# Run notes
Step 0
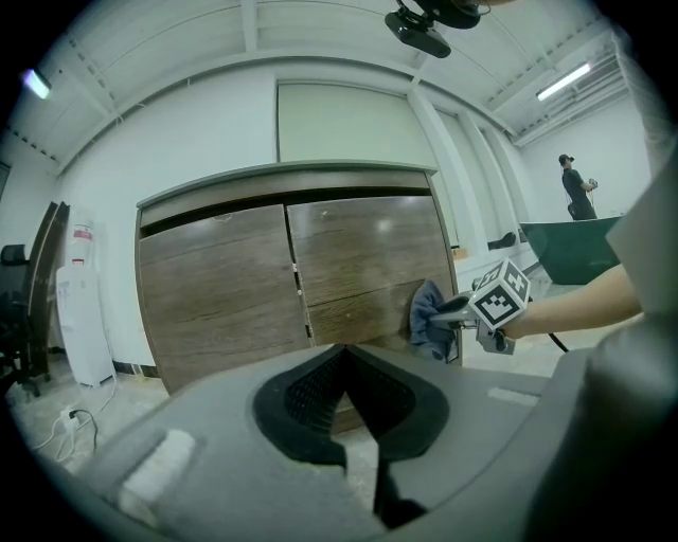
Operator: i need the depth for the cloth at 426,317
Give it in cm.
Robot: 31.3 cm
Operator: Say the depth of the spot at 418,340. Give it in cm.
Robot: 30.8 cm
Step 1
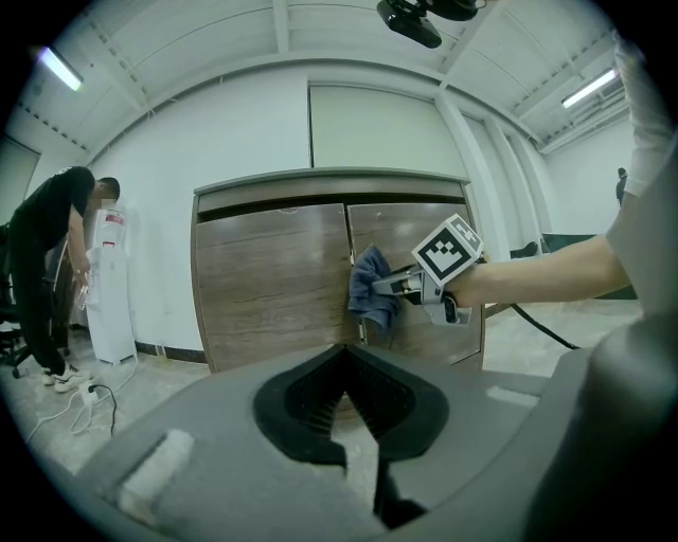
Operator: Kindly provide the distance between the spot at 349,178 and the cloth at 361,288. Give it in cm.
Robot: 25.8 cm
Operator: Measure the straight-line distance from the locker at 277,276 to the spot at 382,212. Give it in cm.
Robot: 27.9 cm
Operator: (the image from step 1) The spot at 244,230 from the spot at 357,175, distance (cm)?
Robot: 29.2 cm
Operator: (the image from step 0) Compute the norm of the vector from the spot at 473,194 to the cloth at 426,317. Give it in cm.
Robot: 159.5 cm
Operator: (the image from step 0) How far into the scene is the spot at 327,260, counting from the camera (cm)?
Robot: 30.4 cm
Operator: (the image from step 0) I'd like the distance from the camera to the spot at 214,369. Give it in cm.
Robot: 23.8 cm
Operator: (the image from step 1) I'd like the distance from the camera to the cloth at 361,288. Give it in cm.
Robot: 30.6 cm
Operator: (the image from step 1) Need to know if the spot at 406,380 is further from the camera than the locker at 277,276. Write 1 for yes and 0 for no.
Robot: 0
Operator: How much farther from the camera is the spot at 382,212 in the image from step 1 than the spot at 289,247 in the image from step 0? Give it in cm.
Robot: 6.4 cm
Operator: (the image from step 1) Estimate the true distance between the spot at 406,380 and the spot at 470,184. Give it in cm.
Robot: 190.4 cm
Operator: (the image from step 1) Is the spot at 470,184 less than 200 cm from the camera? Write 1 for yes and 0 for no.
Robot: 1
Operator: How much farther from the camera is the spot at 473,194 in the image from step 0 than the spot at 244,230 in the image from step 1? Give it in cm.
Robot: 86.1 cm
